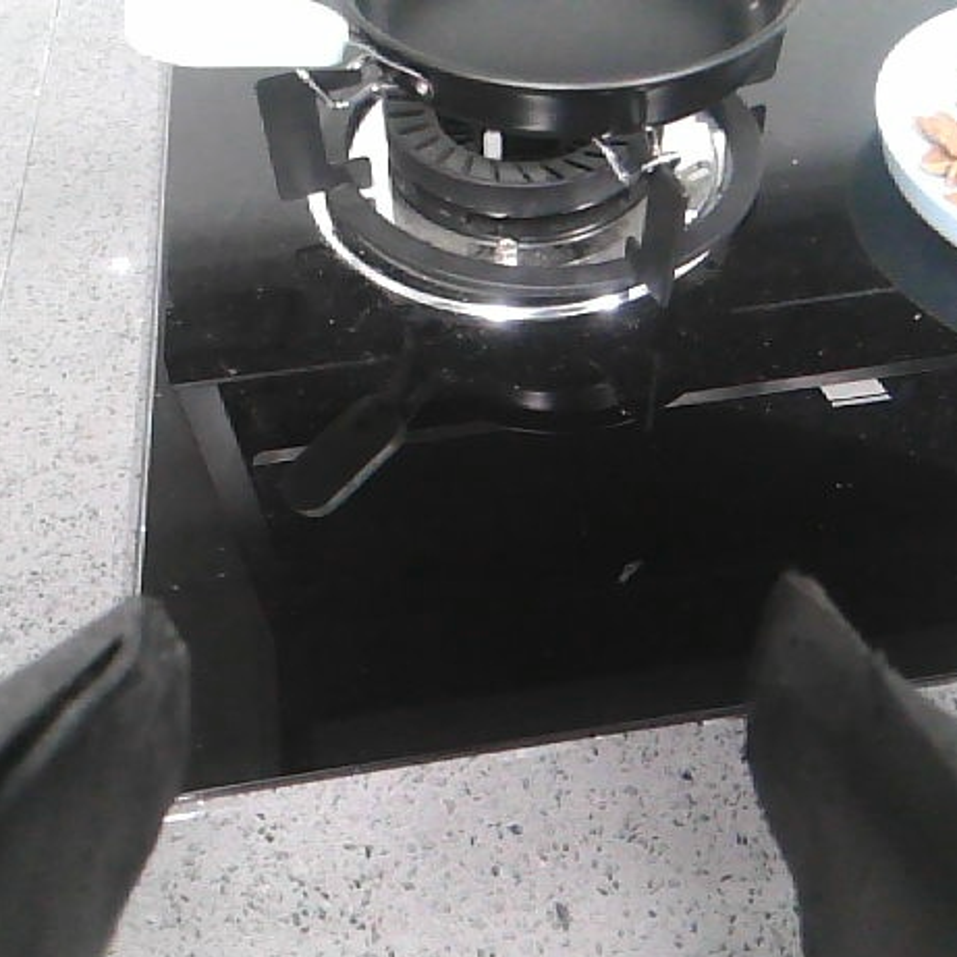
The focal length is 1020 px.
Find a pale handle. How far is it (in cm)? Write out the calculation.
Position in the image: (183, 32)
Edge pixels: (125, 34), (347, 34)
Span in the image = 347 − 125 = 222 px
Real span ≈ 7.1 cm
Depth = focal length × real span / span in the image = 1020 × 7.1 / 222 = 32.6 cm
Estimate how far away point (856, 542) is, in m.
0.309
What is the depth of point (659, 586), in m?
0.302
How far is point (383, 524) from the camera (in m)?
0.319
